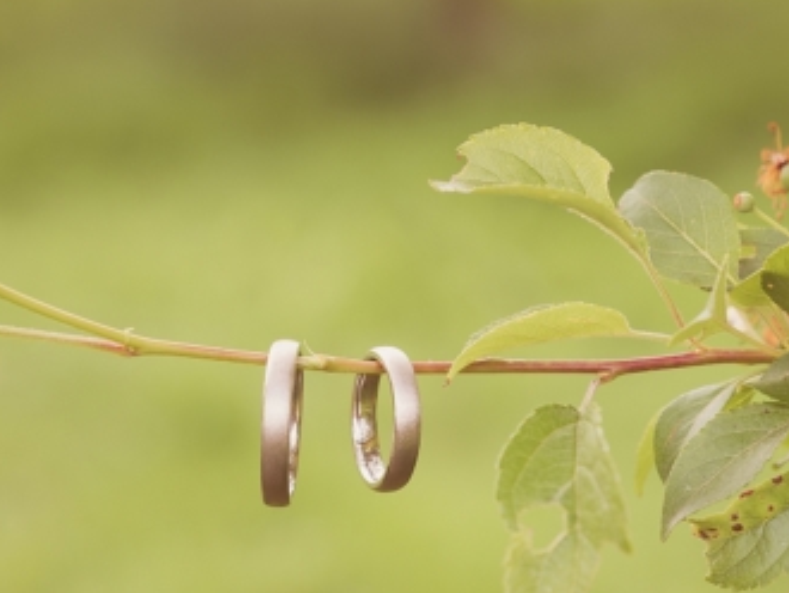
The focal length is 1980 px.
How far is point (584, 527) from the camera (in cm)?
25.8
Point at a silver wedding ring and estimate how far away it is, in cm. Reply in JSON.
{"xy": [280, 422], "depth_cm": 25.7}
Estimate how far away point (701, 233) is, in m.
0.29
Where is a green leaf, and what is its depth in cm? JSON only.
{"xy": [589, 522], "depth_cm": 25.8}
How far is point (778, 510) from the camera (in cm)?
27.5
